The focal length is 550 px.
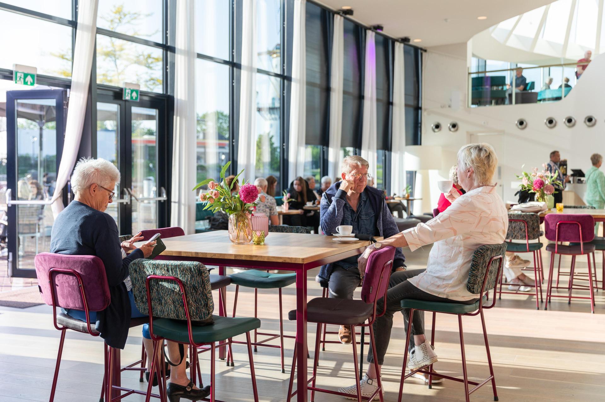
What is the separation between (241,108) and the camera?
29.1 feet

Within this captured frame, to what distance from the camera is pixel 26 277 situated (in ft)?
21.5

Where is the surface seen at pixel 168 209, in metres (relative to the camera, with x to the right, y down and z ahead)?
(-1.91, 0.13, 7.90)

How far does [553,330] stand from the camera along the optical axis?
451 cm

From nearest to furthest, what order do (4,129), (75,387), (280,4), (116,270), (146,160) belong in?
1. (116,270)
2. (75,387)
3. (4,129)
4. (146,160)
5. (280,4)

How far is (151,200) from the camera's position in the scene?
7.64 meters

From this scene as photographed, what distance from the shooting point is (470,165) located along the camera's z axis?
3.04m

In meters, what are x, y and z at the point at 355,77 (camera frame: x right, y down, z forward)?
(1.19, -2.74, 12.34)

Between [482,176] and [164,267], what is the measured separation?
175 cm

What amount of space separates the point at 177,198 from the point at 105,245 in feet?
16.9

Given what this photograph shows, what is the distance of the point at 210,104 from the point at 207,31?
43.4 inches

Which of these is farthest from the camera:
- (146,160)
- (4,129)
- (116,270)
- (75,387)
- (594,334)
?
(146,160)

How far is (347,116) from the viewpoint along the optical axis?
39.5 feet

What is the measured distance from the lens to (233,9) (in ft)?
29.1

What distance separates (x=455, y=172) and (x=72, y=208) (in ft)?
9.99

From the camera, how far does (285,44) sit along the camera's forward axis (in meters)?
10.1

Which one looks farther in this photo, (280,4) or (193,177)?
(280,4)

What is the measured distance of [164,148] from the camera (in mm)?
7891

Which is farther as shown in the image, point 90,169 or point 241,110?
point 241,110

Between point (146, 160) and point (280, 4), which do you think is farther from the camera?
point (280, 4)

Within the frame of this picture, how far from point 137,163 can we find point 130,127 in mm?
495

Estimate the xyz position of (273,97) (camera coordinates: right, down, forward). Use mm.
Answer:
(-527, -1842, 9930)

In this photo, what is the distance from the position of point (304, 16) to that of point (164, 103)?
3.72m
